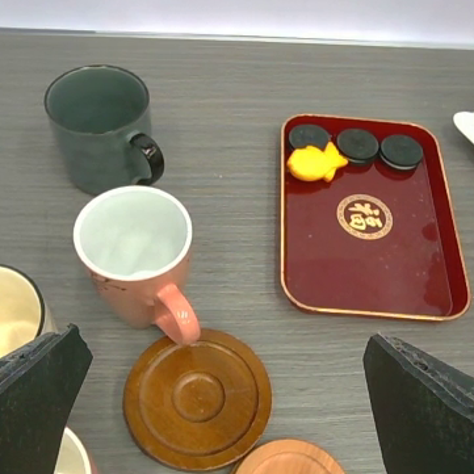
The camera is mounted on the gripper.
If you swept your eyes down from the top edge of the picture, which of the dark green mug near (x=95, y=104) or the pink mug near (x=133, y=230) would you come to first?
Answer: the dark green mug
To back away from the pink mug near (x=133, y=230), should the gripper move toward the right or left side of the image?
Answer: right
Would taping a card over the left half of the image leave the pink mug near (x=133, y=230) mostly uncovered?
Answer: no
